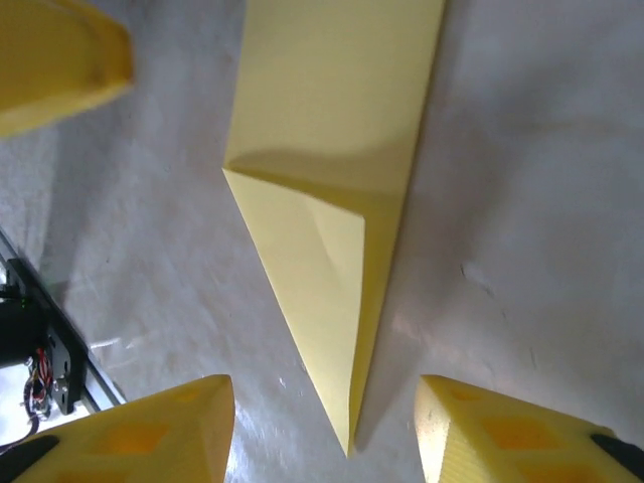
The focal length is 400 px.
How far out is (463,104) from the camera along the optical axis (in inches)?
4.64

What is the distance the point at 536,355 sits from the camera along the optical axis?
110 millimetres

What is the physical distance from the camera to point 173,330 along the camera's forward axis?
23.5cm

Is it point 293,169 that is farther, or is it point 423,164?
point 293,169

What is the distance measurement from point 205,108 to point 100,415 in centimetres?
16.3

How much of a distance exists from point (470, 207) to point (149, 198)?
0.641 feet

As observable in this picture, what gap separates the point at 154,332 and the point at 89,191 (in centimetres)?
13.1

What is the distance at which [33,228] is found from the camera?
39.8cm

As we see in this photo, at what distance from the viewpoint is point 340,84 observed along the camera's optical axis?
0.478 feet

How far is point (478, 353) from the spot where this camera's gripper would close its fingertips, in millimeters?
54

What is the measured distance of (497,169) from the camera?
0.113m

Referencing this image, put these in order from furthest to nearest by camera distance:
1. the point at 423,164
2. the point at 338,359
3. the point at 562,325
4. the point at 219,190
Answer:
the point at 219,190 > the point at 338,359 > the point at 423,164 > the point at 562,325

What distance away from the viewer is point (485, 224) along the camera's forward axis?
0.382 feet

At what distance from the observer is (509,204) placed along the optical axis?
11.2 cm

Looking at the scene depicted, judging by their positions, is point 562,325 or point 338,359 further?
point 338,359

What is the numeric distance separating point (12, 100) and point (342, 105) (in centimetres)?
9.9

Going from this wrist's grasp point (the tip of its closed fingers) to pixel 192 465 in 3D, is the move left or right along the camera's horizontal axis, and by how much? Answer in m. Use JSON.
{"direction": "left", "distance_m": 0.023}

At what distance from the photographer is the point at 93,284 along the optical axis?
0.308 meters

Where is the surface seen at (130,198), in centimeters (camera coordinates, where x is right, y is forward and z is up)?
(-12.6, 25.9, 3.1)

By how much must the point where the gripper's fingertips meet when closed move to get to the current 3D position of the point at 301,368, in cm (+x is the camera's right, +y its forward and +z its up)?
(-1.0, 7.6, -1.7)

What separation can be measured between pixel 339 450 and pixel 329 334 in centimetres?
4.7

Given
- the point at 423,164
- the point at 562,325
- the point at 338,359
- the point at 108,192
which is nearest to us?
the point at 562,325

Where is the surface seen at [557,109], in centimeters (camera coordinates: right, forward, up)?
(6.2, 10.2, 3.6)

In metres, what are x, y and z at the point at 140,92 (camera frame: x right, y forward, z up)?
(-0.111, 0.240, 0.094)

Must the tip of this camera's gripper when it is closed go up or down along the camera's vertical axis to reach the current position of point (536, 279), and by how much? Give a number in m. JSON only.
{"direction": "up", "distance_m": 0.026}

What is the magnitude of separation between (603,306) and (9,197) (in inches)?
21.92

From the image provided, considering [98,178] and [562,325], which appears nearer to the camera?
[562,325]
